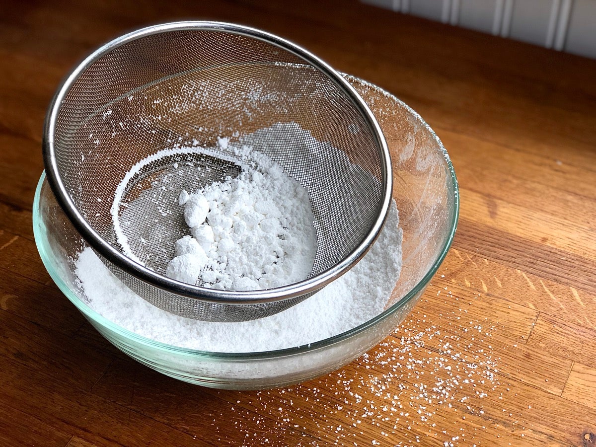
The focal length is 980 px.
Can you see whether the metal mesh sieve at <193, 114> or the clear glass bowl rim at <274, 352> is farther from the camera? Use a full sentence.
As for the metal mesh sieve at <193, 114> and the clear glass bowl rim at <274, 352>, the farther away is the metal mesh sieve.
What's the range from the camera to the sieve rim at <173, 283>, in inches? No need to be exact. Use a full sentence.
From the lens, the sieve rim at <173, 283> is about 20in away.
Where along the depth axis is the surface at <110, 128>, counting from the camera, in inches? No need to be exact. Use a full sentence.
The estimated depth of the surface at <110, 128> from the camera is 26in.
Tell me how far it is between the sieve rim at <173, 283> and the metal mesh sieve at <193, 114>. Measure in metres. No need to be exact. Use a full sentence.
The direct distance between the sieve rim at <173, 283> and the metal mesh sieve at <193, 114> works out to 0.20m.
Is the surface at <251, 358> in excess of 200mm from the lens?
yes
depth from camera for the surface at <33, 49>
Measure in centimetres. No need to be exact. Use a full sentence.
The surface at <33, 49> lies at roughly 79cm from the camera.
